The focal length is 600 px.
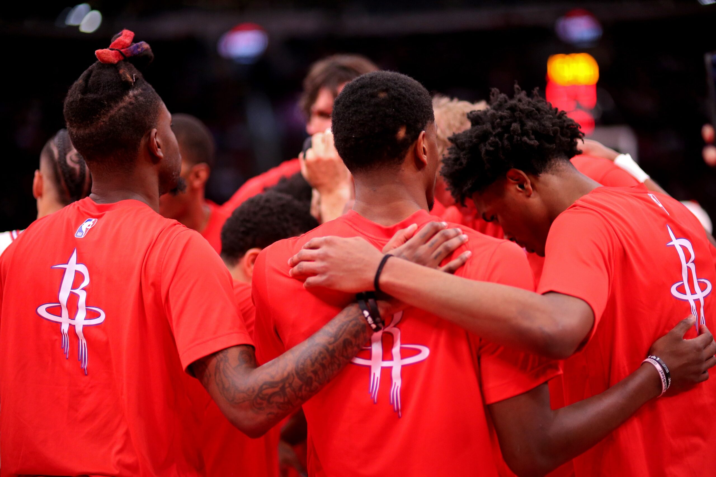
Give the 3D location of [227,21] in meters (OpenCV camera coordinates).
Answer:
(-2.43, -4.04, 11.18)

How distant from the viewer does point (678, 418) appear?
1.94m

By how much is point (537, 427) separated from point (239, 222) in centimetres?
173

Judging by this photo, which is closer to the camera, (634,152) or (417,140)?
(417,140)

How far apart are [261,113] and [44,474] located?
12.2m

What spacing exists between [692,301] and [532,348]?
2.57ft

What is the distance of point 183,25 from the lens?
10.9m

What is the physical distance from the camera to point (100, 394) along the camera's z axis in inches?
71.2

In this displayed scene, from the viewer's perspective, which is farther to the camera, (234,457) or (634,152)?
(634,152)

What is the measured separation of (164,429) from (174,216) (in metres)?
2.22

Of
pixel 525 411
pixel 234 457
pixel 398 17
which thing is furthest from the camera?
pixel 398 17

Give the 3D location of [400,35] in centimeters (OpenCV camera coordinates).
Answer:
(84, -398, 1176)

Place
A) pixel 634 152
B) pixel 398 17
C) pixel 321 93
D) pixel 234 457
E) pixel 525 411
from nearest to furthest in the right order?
pixel 525 411 < pixel 234 457 < pixel 321 93 < pixel 398 17 < pixel 634 152

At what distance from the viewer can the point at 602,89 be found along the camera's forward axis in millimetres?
13633

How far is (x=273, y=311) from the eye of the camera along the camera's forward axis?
5.97 ft

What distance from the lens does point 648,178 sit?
3.00m

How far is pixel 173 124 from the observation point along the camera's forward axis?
387cm

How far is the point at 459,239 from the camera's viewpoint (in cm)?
171

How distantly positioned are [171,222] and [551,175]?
1.33m

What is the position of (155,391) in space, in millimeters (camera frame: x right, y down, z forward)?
(-615, 464, 1825)

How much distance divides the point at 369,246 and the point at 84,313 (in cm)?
90

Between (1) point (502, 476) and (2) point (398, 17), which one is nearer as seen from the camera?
(1) point (502, 476)

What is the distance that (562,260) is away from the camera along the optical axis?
5.72 ft
